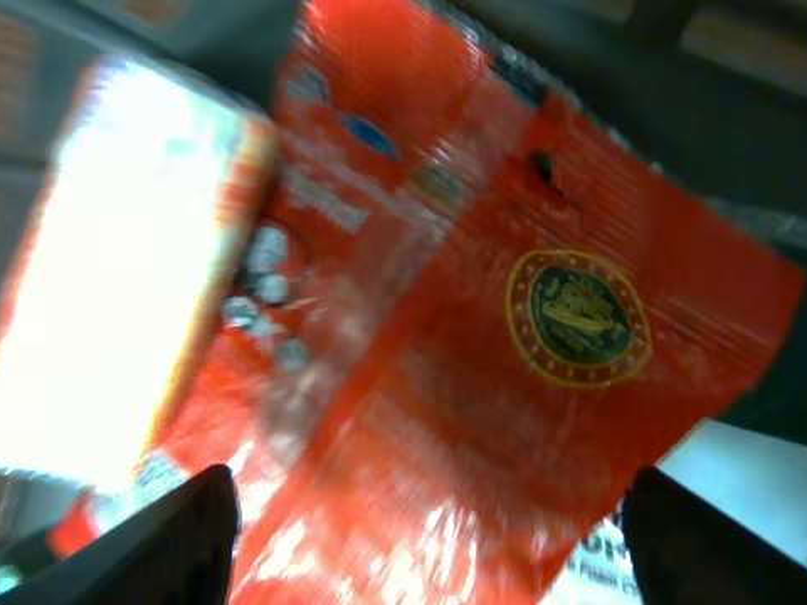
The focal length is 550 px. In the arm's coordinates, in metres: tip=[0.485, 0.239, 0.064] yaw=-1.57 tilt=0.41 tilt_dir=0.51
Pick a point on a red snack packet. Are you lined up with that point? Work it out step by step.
Red snack packet: at (592, 316)
Going straight down, the gripper lands at: (428, 480)
Error right in the picture: about 0.029 m
Error up in the picture: about 0.031 m
Picture right, in the arm's axes = (cos(yaw), sin(yaw)) = (cos(-1.57), sin(-1.57)) = (0.001, -1.000)
Picture up, in the arm's axes = (-sin(yaw), cos(yaw)) = (1.000, 0.001)
Move = error right * picture right + error up * picture up = 0.029 * (0.001, -1.000) + 0.031 * (1.000, 0.001) = (0.031, -0.029) m
New position = tip + move = (0.485, 0.239) + (0.031, -0.029) = (0.516, 0.210) m
Distance to move = sqrt(0.031^2 + (-0.029)^2) = 0.042 m
Lined up (within 0.02 m)? 0.042 >= 0.02, so no
